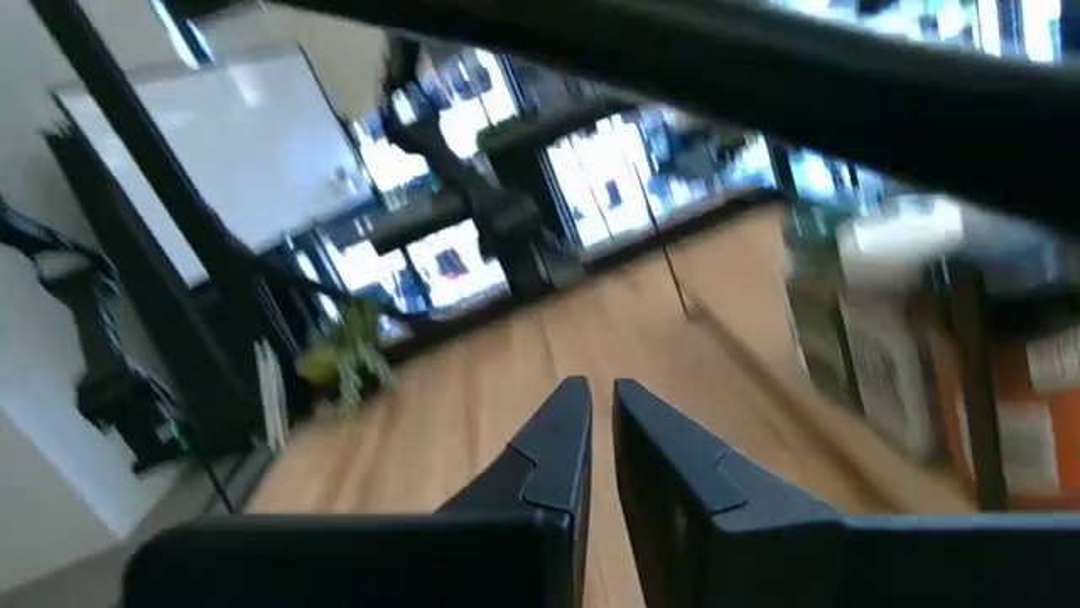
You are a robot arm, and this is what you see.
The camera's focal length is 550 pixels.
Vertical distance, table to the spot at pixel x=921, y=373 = 100 millimeters
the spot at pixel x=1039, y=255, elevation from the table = 152 millimeters
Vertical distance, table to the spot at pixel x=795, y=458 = 0 millimeters
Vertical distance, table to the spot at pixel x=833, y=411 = 46 millimeters
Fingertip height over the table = 203 millimeters
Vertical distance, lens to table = 261 millimeters
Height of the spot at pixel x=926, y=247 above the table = 155 millimeters
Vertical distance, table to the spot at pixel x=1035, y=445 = 85 millimeters
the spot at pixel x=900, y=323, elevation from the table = 125 millimeters
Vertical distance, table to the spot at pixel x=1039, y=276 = 150 millimeters
